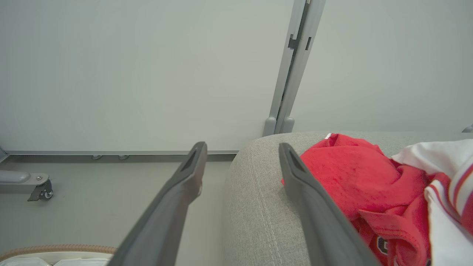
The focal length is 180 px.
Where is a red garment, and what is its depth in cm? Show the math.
Position in the image: (373, 187)
Endpoints: (338, 134), (429, 251)
Span in the image = sqrt((429 - 338)**2 + (251 - 134)**2) = 148 px
Actual span ~ 14.5 cm
Depth = focal length * actual span / span in the image = 180 * 14.5 / 148 = 17.6 cm
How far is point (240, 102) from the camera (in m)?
0.593
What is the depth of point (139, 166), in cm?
69.7
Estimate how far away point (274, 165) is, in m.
0.299
